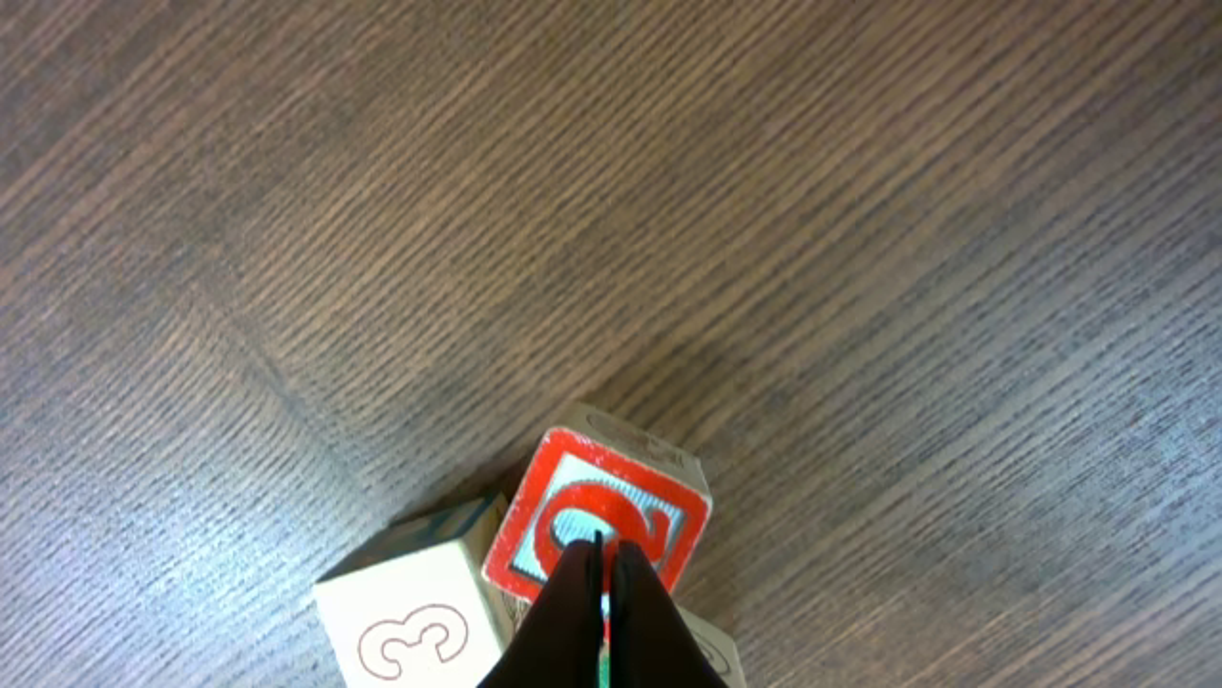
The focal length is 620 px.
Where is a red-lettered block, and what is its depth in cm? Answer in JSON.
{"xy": [613, 484], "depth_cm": 9.6}
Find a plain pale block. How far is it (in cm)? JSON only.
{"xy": [417, 622], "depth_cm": 10.4}
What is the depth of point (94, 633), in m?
0.141
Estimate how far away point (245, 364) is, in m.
0.136
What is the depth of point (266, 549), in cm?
13.7
